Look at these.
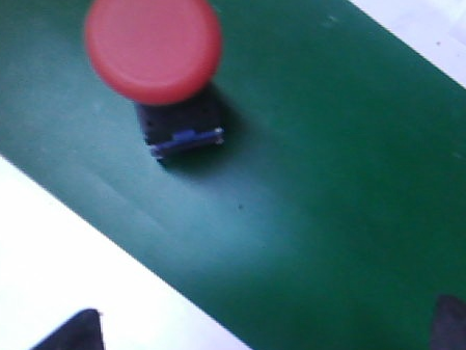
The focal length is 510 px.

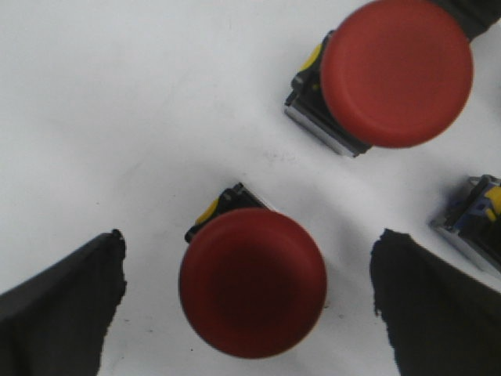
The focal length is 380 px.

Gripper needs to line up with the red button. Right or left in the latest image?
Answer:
right
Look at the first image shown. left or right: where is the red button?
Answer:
left
